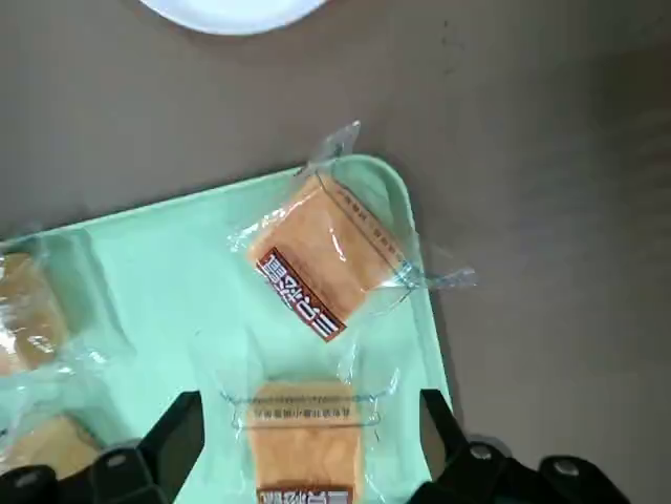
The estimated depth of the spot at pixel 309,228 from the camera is 23.1 cm.
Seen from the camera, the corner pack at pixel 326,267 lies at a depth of 23.3 cm.
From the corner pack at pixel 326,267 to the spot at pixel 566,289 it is 17.6 cm.
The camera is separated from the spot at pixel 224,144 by 27.5 cm.
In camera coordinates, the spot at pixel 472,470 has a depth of 9.2 cm.
